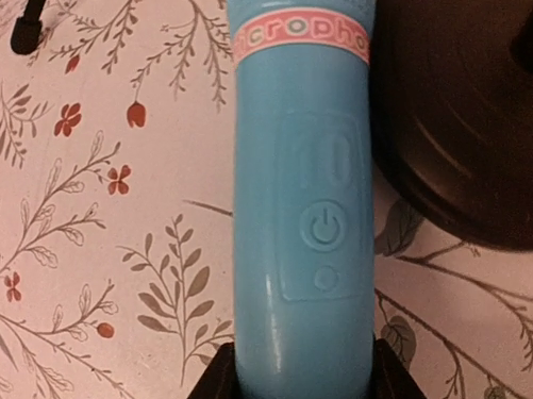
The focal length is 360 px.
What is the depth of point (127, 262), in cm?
11.5
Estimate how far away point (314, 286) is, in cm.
7.2
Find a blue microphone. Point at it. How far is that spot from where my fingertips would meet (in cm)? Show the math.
Where the fingertips would meet: pixel (303, 357), depth ≈ 9.3 cm
Blue microphone: pixel (303, 186), depth ≈ 7.5 cm
Ahead = object depth - fingertip depth = 7.5 - 9.3 = -1.8 cm
Right of the fingertips ≈ 0.0 cm
Down from the fingertips ≈ -4.9 cm
Total distance = √(ahead² + right² + down²) = √((-1.8)² + 0.0² + (-4.9)²) = 5.2 cm
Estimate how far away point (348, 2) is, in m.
0.085
